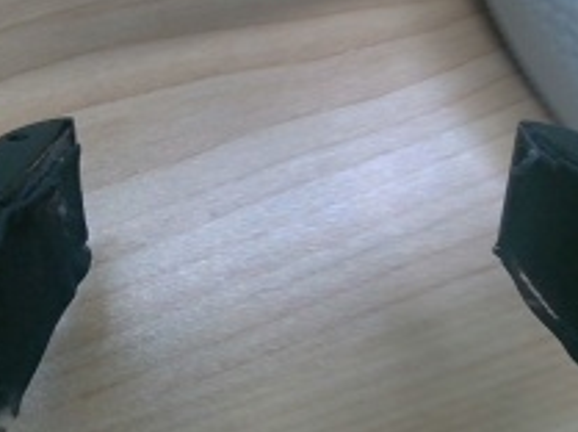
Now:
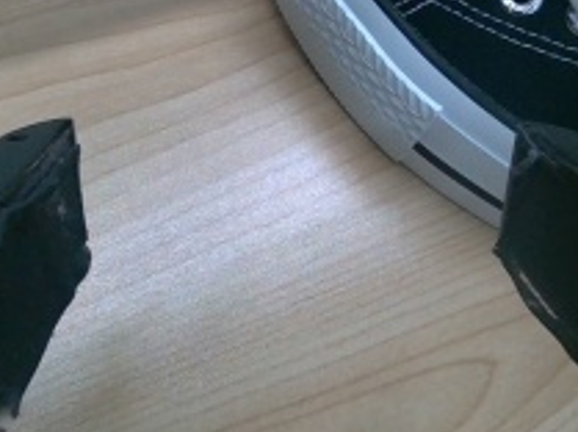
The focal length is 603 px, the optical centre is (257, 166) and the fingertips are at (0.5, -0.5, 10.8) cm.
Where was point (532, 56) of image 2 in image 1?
out of view
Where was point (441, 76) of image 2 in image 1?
out of view
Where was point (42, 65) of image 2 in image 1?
[203, 51]
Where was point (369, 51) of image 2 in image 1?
out of view
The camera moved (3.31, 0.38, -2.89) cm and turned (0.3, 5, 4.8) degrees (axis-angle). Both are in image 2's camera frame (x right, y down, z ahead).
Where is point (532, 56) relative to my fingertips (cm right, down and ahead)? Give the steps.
Match in image 1: out of view, so can't triangulate
Depth: about 14.2 cm
Right of the camera = (x - centre x) * depth / focal length = (532 - 257) * 14.2 / 603 = 6.5 cm
Down from the camera = (y - centre y) * depth / focal length = (56 - 166) * 14.2 / 603 = -2.6 cm
Offset = (right, down, depth) - fingertips = (6.5, -2.6, 14.2) - (0.5, -0.5, 10.8) = (6.0, -2.1, 3.4) cm
Would closing now pinch that exact spot? no
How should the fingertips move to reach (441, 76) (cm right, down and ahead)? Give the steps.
Match in image 1: out of view, so can't triangulate
Depth: about 14.4 cm
Right of the camera = (x - centre x) * depth / focal length = (441 - 257) * 14.4 / 603 = 4.4 cm
Down from the camera = (y - centre y) * depth / focal length = (76 - 166) * 14.4 / 603 = -2.1 cm
Offset = (right, down, depth) - fingertips = (4.4, -2.1, 14.4) - (0.5, -0.5, 10.8) = (3.9, -1.6, 3.6) cm
Would closing now pinch that exact spot? no
